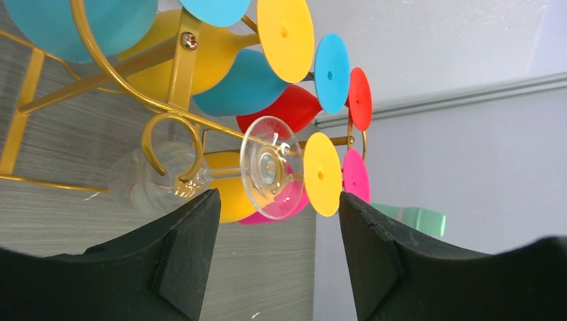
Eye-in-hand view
From this vantage point, how far off is the gold rail at pixel x=180, y=74 (centimeters)? Leave out the unit. Answer: 14.8
For this image, determine the depth of pixel x=415, y=91. Use centimeters. Leave out the unit. Answer: 80.8
Which is nearer to us in this shot, pixel x=511, y=122 or pixel x=477, y=46? Answer: pixel x=477, y=46
Camera-wise, pixel x=76, y=65 or pixel x=102, y=15, which is closer? Answer: pixel x=102, y=15
How far back is pixel x=450, y=163 relative to pixel x=226, y=65, as seen by the camera (centimeters)? Leave out the unit. Answer: 54.2
